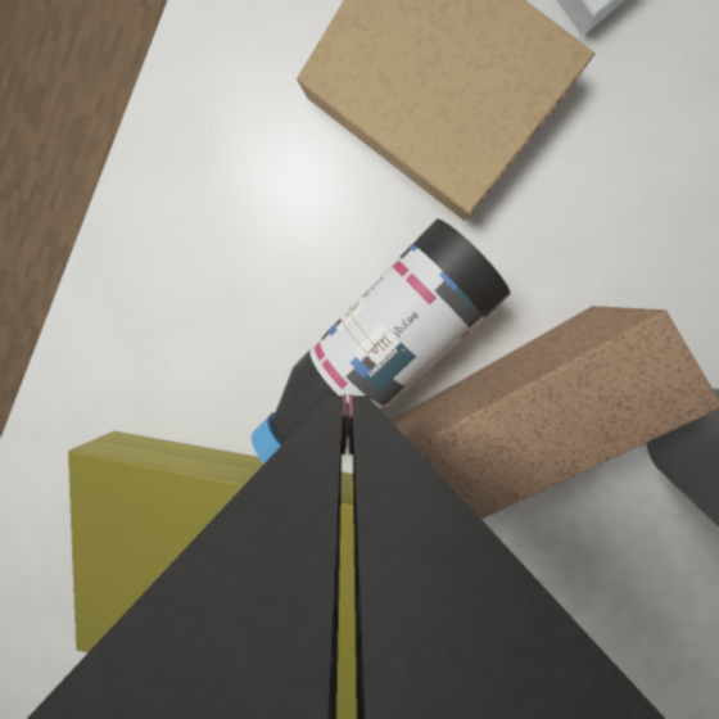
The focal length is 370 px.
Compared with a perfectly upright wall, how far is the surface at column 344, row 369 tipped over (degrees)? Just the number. 80
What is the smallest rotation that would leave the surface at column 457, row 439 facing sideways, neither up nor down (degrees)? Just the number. 90
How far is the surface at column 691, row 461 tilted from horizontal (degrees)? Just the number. 84
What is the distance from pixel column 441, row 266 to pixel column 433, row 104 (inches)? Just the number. 3.0
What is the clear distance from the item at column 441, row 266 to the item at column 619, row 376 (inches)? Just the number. 0.4
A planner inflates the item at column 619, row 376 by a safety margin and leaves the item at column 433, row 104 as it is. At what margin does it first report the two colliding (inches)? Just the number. 2.7
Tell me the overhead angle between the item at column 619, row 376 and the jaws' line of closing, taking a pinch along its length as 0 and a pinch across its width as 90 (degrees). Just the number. 34
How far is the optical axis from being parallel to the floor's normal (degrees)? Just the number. 13
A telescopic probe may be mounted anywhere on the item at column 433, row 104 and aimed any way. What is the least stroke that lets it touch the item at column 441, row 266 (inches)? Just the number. 0.5
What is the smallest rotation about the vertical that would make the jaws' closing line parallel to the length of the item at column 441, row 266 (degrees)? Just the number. 46
